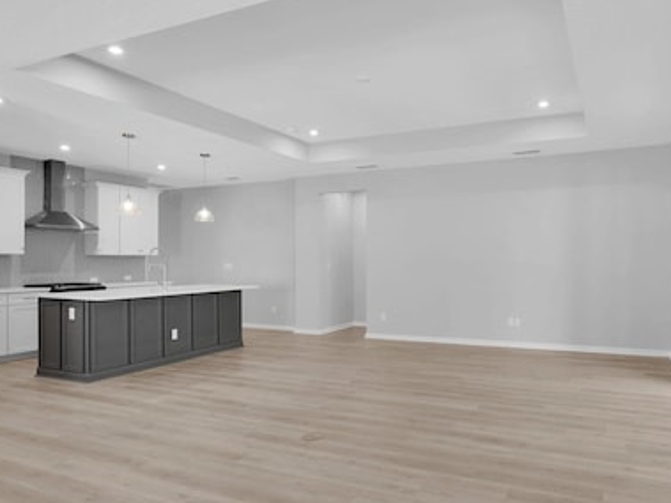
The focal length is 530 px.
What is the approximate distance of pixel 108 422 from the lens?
4.21 metres

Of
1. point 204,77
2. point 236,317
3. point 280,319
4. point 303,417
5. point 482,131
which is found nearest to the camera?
point 303,417

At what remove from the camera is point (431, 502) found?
264 centimetres

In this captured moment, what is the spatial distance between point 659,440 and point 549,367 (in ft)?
7.80

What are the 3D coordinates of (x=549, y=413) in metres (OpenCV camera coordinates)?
(1.73, 1.30, 4.06)

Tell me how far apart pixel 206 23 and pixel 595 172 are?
519cm

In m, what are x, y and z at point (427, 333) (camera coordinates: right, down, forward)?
(1.41, 1.25, 7.84)

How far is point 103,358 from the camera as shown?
19.1 ft

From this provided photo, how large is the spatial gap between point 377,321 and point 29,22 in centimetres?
605

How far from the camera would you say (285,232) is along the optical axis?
375 inches

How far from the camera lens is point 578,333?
6.75 m

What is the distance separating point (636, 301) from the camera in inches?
251

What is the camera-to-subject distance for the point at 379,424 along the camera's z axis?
3.96 m

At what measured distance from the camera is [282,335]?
8.78 m

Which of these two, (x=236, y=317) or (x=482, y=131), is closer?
(x=482, y=131)

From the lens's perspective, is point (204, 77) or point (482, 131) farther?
point (482, 131)

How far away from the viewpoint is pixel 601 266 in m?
6.61

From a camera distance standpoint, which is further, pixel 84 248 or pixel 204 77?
pixel 84 248

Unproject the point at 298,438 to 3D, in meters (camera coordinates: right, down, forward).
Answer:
(-0.24, 1.30, 3.69)

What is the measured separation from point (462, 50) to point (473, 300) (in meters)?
4.16

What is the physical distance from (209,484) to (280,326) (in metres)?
6.62

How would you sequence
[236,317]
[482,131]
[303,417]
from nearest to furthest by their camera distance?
[303,417], [482,131], [236,317]

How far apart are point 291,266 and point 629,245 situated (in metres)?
5.46
